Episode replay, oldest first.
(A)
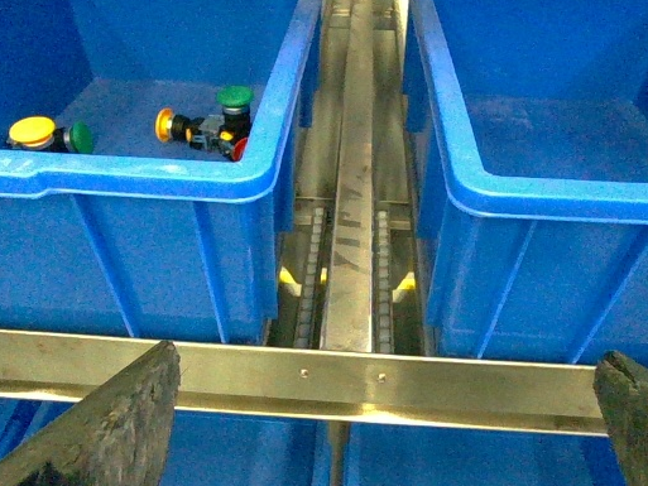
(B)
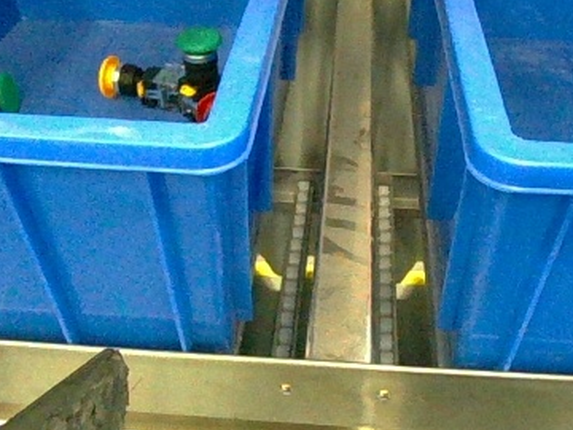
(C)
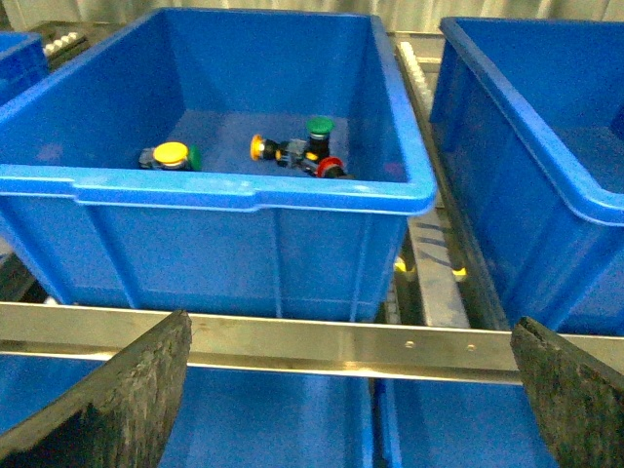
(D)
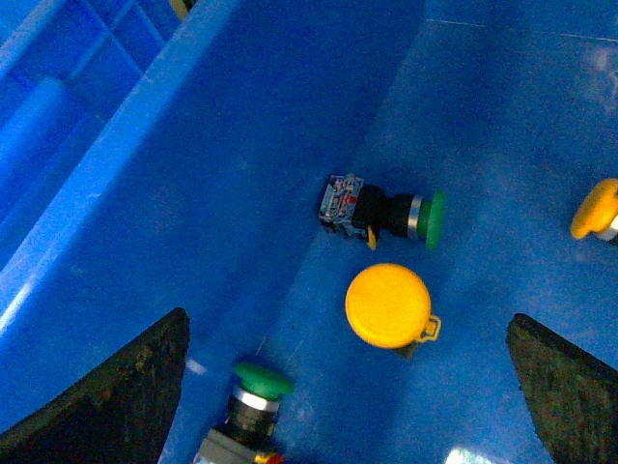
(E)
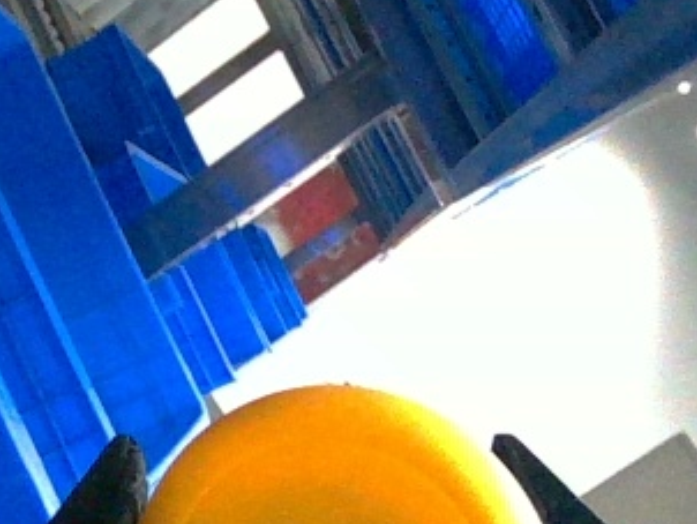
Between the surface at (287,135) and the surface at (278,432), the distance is 90.0 cm.
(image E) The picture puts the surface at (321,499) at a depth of 8.0 cm.
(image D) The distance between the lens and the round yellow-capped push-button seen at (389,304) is 19.7 cm.
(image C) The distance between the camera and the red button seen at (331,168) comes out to 52.7 cm.
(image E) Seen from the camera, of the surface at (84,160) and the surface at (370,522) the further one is the surface at (84,160).
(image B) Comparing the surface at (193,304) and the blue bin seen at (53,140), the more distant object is the surface at (193,304).
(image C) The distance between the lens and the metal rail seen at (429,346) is 33.9 cm.
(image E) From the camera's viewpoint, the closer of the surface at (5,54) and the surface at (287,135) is the surface at (5,54).
